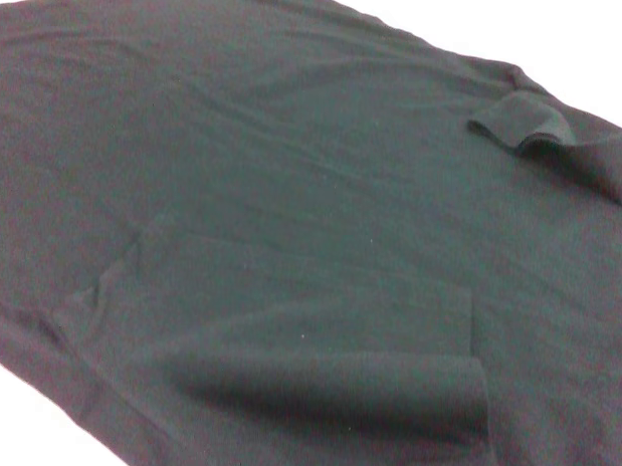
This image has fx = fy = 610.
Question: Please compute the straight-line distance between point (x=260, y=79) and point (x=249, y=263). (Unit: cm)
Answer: 23.4 centimetres

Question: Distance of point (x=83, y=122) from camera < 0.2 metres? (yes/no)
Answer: no

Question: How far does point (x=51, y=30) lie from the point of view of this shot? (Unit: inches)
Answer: 21.8 inches

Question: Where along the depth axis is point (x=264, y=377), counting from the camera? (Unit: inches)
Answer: 10.2 inches

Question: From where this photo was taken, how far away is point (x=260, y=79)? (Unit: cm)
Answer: 51.1 centimetres

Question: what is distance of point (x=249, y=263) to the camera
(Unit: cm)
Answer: 32.7 centimetres

